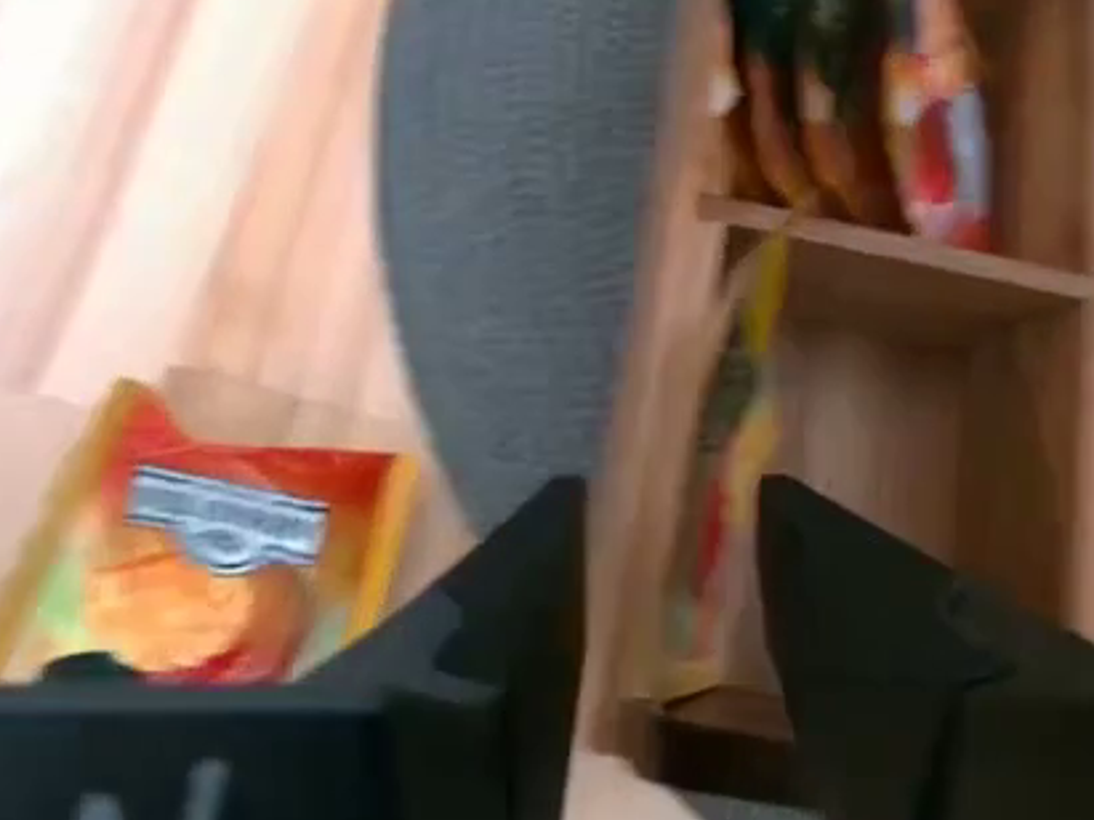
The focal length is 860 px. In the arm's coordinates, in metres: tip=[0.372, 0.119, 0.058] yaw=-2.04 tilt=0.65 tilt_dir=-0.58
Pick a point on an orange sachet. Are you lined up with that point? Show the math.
Orange sachet: at (722, 453)
Spot straight below the gripper: (664, 530)
Error right in the image ~ 0.009 m
Error up in the image ~ 0.011 m
Image right, in the arm's axes = (cos(yaw), sin(yaw)) = (cos(-2.04), sin(-2.04)) = (-0.452, -0.892)
Image up, in the arm's axes = (-sin(yaw), cos(yaw)) = (0.892, -0.452)
Move = error right * image right + error up * image up = 0.009 * (-0.452, -0.892) + 0.011 * (0.892, -0.452) = (0.006, -0.013) m
New position = tip + move = (0.372, 0.119) + (0.006, -0.013) = (0.378, 0.106) m
Length of the move = sqrt(0.006**2 + (-0.013)**2) = 0.014 m
Lined up (within 0.02 m)? 0.014 < 0.02, so yes
